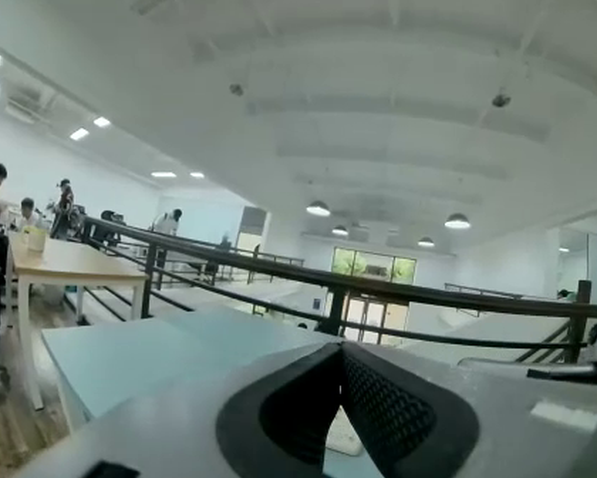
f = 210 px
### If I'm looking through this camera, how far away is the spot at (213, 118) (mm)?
3517mm or so.

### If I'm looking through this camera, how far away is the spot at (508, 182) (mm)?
3348mm or so.

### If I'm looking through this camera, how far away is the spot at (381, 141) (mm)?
3880mm or so.

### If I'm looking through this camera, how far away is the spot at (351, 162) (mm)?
4914mm or so.

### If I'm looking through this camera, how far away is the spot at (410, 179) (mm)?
4727mm or so.

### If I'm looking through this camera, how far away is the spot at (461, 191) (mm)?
4357mm or so.

